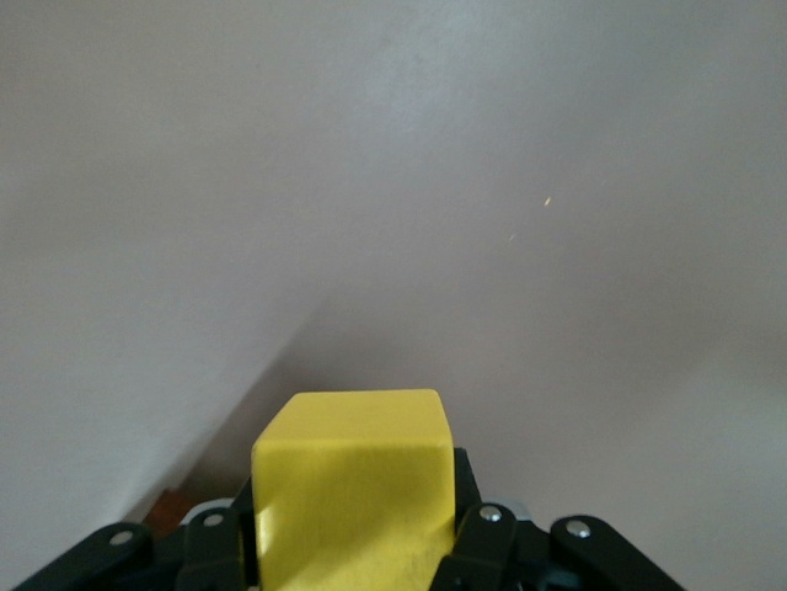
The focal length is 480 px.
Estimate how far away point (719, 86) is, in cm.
43.1
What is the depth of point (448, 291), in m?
0.453
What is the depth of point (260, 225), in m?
0.432
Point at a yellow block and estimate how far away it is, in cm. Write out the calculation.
Position in the image: (353, 467)
Edges: (253, 490), (453, 490)
Apparent size = 453 − 253 = 200 px
True size ≈ 4.7 cm
Distance = focal length × true size / apparent size = 480 × 4.7 / 200 = 11.3 cm
